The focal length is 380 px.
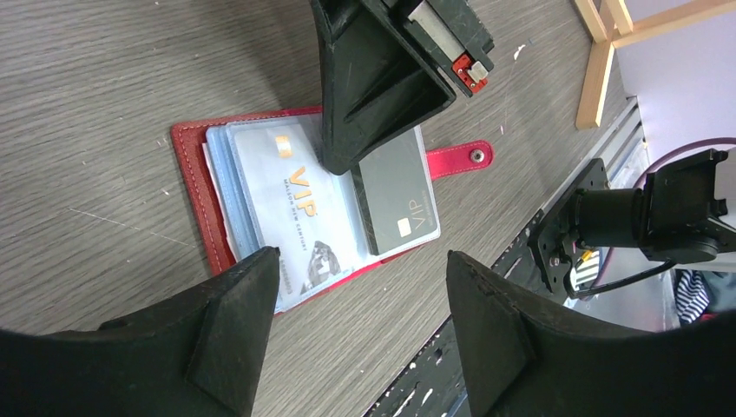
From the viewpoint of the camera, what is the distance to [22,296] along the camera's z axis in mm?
137

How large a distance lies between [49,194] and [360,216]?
0.145 m

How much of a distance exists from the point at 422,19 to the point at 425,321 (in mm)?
203

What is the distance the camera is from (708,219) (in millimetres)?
296

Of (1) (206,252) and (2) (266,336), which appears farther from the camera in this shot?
(1) (206,252)

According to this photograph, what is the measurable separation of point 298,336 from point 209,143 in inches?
4.41

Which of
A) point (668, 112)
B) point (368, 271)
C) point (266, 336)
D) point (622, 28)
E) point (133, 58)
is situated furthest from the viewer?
point (668, 112)

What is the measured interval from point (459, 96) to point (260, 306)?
24.7 centimetres

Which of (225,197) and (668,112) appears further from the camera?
(668,112)

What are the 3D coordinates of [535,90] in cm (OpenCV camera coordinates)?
(17.3, -12.4, 38.5)

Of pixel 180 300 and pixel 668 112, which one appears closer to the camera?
pixel 180 300

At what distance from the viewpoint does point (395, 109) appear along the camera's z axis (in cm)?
18.5

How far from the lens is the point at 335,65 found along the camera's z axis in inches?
6.30

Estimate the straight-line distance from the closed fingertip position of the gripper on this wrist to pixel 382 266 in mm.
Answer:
101

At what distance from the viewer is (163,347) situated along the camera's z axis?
6.4 centimetres

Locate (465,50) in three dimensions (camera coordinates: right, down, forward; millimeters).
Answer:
(40, -65, 151)

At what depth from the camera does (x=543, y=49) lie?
40.0 centimetres

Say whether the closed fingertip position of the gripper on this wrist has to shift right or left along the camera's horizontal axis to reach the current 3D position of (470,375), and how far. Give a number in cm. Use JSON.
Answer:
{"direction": "right", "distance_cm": 3.3}

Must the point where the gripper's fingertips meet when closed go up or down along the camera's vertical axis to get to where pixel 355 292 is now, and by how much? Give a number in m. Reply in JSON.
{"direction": "down", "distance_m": 0.033}

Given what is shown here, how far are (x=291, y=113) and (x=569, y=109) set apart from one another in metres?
0.369

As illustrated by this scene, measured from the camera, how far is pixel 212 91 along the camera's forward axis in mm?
182

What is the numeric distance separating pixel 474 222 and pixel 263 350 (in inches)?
8.93

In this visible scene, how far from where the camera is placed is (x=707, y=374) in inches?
1.53

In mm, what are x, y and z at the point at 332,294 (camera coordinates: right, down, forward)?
(-21, 50, 223)

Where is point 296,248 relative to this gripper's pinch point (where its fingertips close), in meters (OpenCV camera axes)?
(-0.035, 0.002, 0.048)

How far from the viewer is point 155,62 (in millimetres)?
167

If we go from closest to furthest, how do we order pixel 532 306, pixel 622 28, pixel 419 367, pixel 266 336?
pixel 532 306 → pixel 266 336 → pixel 419 367 → pixel 622 28
